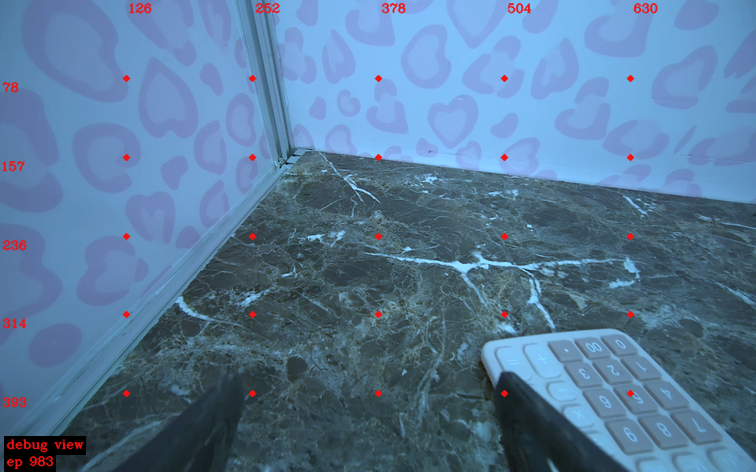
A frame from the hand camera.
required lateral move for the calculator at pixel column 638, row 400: Right
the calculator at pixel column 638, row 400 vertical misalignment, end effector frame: 7.1 cm down
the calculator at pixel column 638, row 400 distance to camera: 16.4 cm
